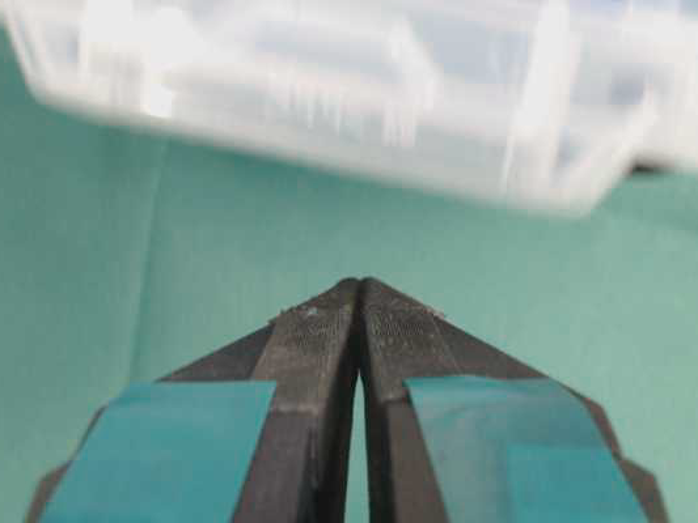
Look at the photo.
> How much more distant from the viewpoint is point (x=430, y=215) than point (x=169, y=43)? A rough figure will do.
16 cm
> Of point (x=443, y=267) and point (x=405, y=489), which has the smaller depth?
point (x=405, y=489)
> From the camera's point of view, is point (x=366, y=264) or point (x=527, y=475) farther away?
point (x=366, y=264)
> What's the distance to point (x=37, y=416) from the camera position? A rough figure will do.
31 cm
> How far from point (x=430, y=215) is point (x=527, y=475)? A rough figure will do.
22 cm
